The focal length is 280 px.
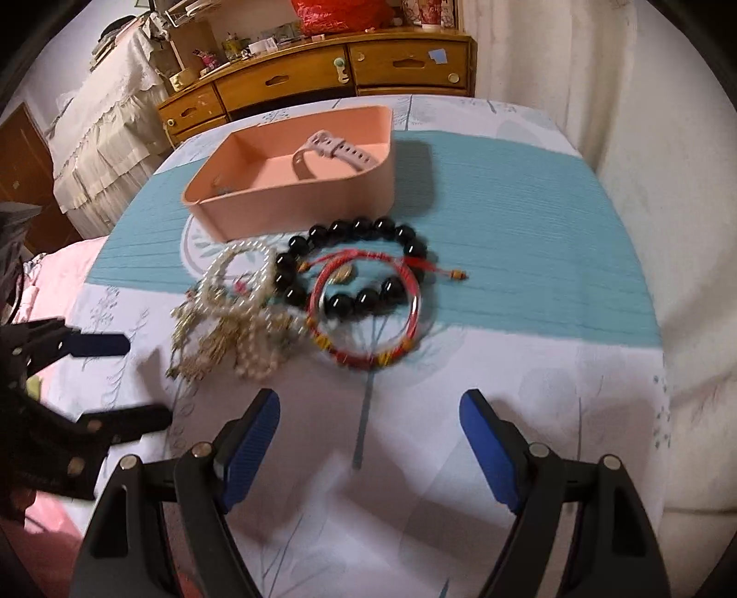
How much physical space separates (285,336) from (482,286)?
4.86 inches

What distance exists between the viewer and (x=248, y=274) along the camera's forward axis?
0.631 feet

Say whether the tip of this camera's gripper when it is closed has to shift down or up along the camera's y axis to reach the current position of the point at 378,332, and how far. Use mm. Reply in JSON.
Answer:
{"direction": "up", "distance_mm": 28}

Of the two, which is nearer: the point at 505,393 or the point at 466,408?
the point at 466,408

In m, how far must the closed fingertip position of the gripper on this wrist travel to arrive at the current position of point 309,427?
0.041

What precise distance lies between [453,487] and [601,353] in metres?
0.121

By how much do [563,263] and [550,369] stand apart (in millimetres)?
80

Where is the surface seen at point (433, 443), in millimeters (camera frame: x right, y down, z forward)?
(31, 63, 127)

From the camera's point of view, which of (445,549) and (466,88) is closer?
(445,549)

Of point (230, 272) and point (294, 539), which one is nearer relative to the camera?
point (294, 539)

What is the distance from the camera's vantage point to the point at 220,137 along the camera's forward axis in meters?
0.348

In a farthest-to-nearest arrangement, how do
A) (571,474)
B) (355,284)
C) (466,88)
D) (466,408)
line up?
(466,88)
(355,284)
(466,408)
(571,474)

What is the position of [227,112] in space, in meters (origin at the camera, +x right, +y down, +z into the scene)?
(-0.522, -0.752, 0.734)

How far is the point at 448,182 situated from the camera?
21.0cm

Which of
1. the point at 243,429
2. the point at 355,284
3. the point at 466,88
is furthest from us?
the point at 466,88

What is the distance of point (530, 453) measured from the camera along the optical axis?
6.9cm

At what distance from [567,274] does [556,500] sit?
6.26 inches

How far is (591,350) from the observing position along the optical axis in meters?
0.133

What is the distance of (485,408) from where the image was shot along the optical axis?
9.6 cm

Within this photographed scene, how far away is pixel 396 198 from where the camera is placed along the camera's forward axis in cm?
20.6

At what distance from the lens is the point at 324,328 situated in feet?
0.537

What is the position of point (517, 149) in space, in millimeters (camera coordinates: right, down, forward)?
(156, -177, 229)

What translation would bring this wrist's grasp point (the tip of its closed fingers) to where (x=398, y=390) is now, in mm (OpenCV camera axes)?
(14, 2, 13)

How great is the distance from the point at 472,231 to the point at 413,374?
110 mm

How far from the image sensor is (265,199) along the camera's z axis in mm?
172

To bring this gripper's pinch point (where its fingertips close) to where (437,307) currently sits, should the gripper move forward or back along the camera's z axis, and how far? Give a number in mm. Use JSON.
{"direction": "forward", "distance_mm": 31}

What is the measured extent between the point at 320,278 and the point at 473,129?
0.260 meters
